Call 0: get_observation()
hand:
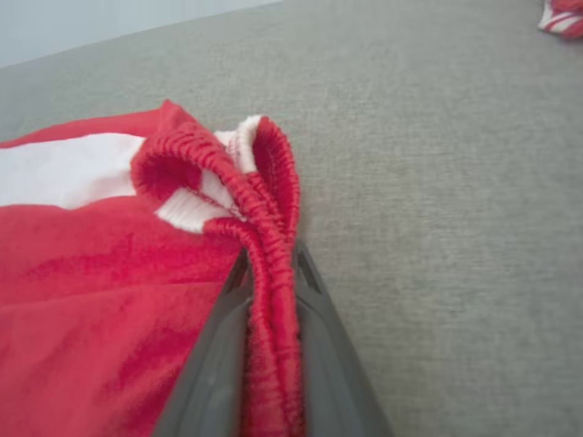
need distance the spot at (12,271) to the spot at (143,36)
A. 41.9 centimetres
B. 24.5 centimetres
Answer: B
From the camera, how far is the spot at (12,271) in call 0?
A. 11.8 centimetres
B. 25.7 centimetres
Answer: A
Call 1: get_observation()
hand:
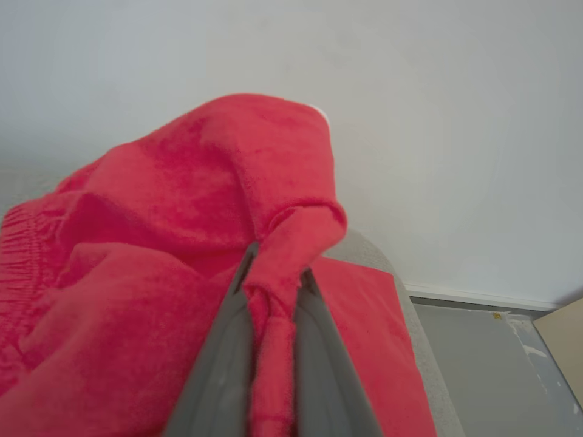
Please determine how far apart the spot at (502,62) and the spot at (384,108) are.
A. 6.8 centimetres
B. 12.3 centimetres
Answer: B
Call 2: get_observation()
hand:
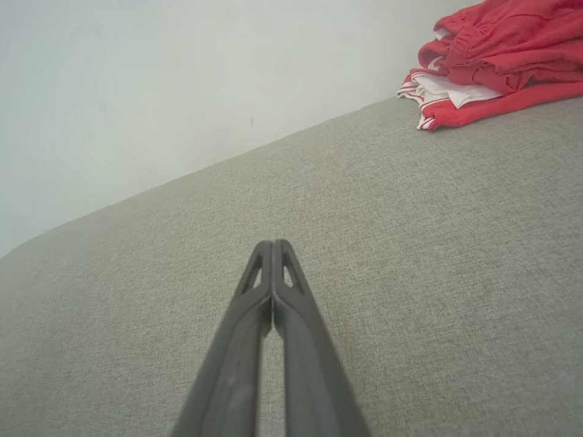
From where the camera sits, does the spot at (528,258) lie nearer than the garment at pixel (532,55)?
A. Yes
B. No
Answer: A
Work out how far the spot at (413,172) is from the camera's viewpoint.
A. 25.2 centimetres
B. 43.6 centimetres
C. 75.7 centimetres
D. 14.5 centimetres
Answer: A
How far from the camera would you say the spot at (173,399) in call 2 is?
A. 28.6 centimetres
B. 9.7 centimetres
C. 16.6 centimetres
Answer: C
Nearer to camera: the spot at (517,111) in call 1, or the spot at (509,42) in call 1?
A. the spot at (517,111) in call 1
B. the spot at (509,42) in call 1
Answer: B
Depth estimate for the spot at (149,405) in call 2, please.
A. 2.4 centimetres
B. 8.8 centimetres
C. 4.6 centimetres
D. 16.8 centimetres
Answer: D
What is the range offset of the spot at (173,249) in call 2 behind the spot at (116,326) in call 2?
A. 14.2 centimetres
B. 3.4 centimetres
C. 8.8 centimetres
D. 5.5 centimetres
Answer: D
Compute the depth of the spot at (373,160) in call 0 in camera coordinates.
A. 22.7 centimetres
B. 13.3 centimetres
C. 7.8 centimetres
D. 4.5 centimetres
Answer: B
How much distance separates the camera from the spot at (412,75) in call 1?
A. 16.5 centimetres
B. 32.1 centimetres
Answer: B
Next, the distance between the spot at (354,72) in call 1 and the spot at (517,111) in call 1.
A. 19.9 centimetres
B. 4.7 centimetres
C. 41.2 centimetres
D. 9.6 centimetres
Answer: A
